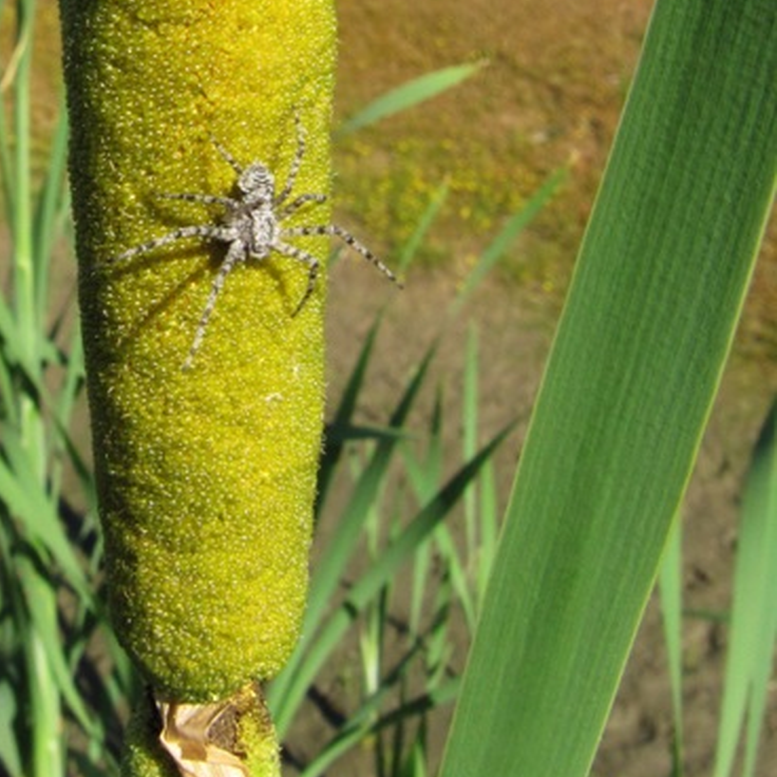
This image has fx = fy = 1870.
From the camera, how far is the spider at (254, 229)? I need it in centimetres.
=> Roughly 17 cm
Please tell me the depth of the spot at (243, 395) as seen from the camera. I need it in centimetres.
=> Roughly 18 cm
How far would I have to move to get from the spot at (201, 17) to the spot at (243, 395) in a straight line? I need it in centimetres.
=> Roughly 4 cm
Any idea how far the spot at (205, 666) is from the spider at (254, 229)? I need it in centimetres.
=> Roughly 5 cm
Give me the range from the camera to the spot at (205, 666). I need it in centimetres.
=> Roughly 19 cm
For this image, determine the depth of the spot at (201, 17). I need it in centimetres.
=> Roughly 17 cm
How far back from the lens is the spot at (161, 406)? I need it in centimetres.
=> Roughly 18 cm
